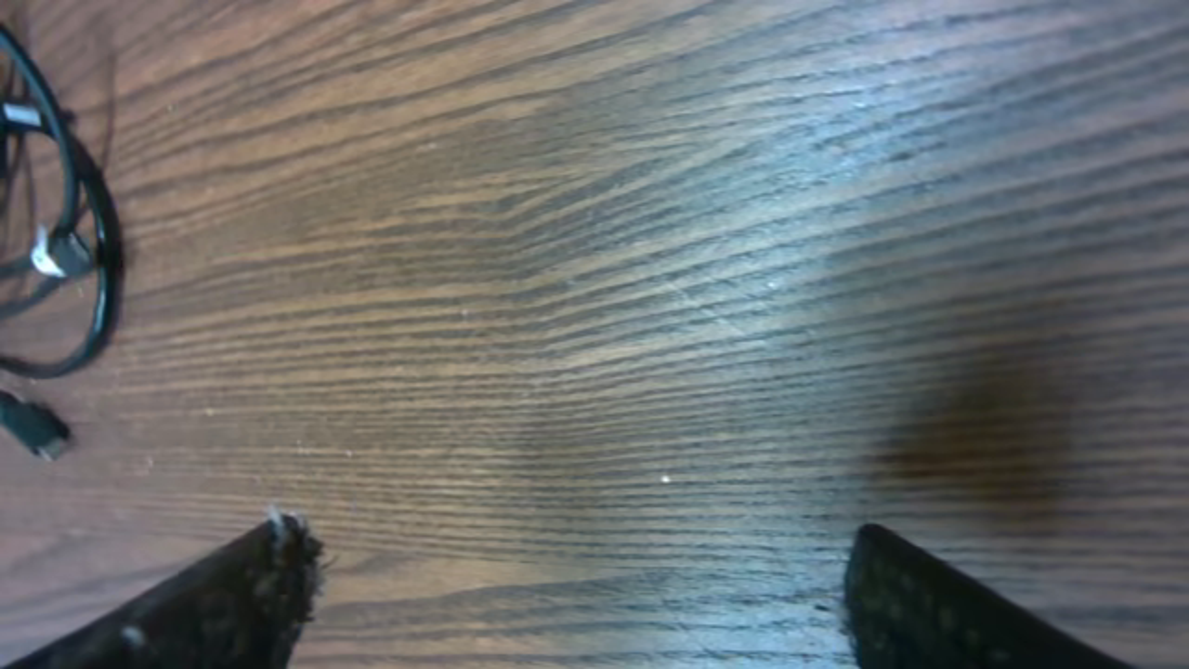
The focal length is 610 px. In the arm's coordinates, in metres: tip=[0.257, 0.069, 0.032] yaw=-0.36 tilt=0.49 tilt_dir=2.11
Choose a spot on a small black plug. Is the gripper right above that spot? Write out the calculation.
Small black plug: pixel (30, 420)
Going straight down, the gripper lands at: (665, 465)
Gap right in the picture ≈ -0.265 m
Gap up in the picture ≈ -0.021 m, ignoring height (the point only appears above the landing spot because of the viewpoint)
Picture right, in the arm's axes = (cos(yaw), sin(yaw)) = (cos(-0.36), sin(-0.36)) = (0.936, -0.352)
Picture up, in the arm's axes = (-sin(yaw), cos(yaw)) = (0.352, 0.936)
Move = gap right × picture right + gap up × picture up = -0.265 × (0.936, -0.352) + (-0.021) × (0.352, 0.936) = (-0.255, 0.074) m
New position = tip + move = (0.257, 0.069) + (-0.255, 0.074) = (0.002, 0.143) m
Length of the move = √((-0.255)² + 0.074²) = 0.266 m
Lined up (within 0.02 m)? 0.266 ≥ 0.02, so no
